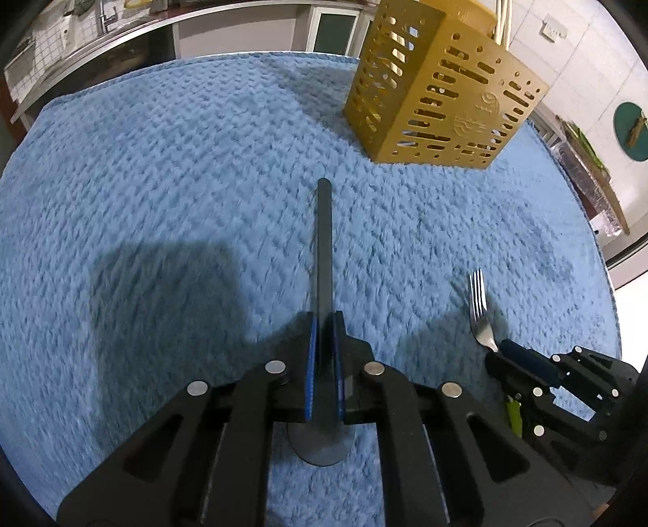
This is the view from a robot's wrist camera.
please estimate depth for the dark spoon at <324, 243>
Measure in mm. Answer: About 143 millimetres.
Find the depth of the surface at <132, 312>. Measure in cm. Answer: It's about 10.6 centimetres away.
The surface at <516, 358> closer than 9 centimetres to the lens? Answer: Nope
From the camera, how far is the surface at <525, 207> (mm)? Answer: About 221 millimetres from the camera.
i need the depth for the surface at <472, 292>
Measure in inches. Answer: 6.1 inches.
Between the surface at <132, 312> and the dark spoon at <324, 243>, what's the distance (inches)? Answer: About 4.7 inches apart.
